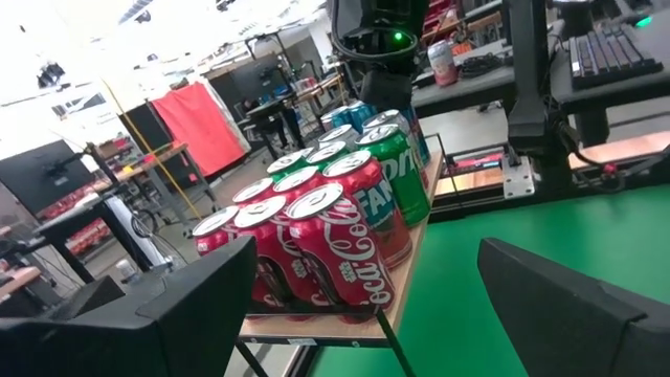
[request] Quick one: the spot at pixel (270,189) or the spot at pixel (31,268), which is farther out from the camera?
[reply] It would be the spot at pixel (31,268).
[request] Between the spot at pixel (624,233) and the spot at pixel (31,268), what's the distance?
[reply] approx 284.0 cm
[request] What is the true 3D distance from the spot at pixel (646,78) to the spot at pixel (270,189)?
[reply] The distance is about 81.7 cm.
[request] The spot at pixel (624,233) is how far from the camera?
[reply] It's 46.3 cm away.
